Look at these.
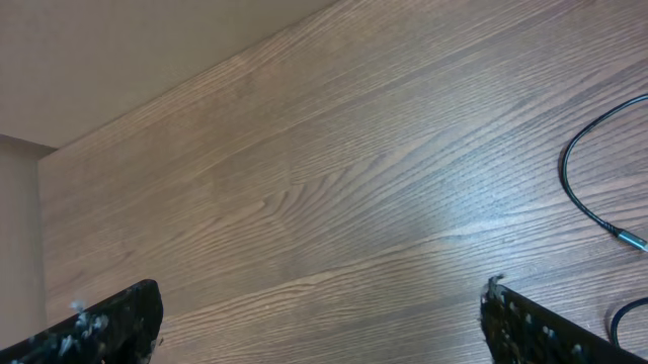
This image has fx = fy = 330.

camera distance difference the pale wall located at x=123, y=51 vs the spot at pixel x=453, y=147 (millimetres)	73
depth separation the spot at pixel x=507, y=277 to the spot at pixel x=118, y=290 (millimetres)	172
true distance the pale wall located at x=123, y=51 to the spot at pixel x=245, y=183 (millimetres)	267
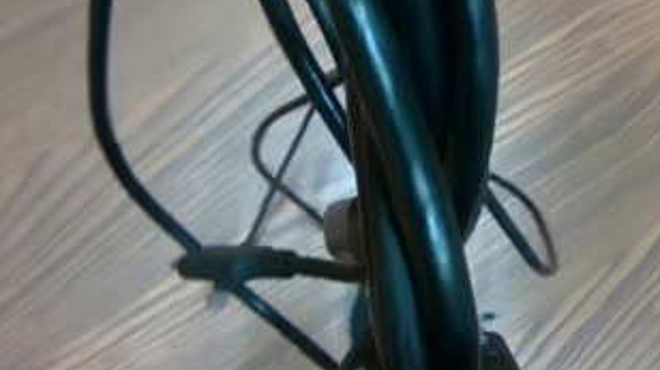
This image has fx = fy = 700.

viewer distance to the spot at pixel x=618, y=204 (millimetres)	490
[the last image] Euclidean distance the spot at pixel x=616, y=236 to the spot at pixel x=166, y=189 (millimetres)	318
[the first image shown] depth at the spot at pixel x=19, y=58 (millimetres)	449
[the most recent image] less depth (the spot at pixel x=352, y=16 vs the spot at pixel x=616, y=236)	spot at pixel x=352, y=16
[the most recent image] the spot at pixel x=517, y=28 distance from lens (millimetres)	520
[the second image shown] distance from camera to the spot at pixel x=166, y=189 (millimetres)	500
